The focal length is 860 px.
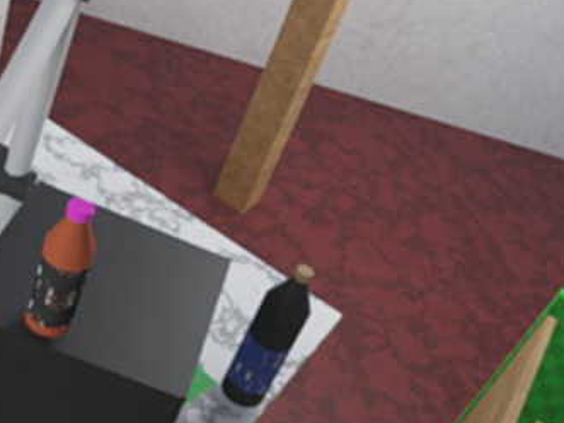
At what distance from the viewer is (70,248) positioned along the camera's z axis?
1004mm

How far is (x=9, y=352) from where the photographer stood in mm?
1078

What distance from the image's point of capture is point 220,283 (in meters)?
1.29

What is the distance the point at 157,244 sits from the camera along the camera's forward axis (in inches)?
51.55

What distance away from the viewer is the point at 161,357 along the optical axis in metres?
1.12

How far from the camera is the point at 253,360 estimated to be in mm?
1505
